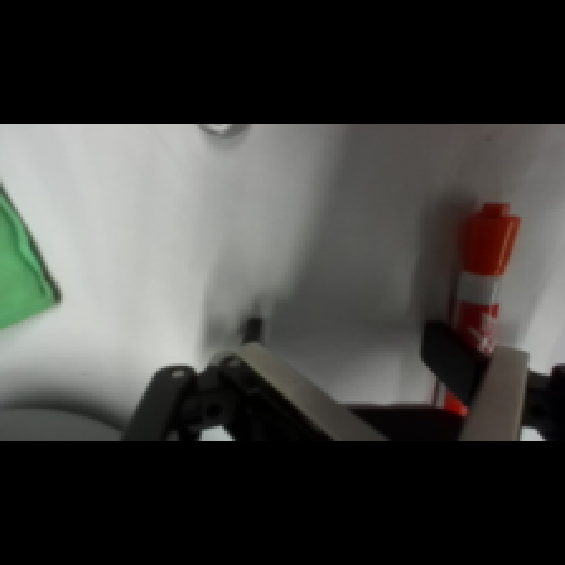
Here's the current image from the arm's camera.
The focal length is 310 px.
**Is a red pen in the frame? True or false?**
true

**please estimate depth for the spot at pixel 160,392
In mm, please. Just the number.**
92

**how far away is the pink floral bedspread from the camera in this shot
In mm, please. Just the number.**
not visible

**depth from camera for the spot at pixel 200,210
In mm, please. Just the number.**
134

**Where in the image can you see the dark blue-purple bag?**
can't see any dark blue-purple bag

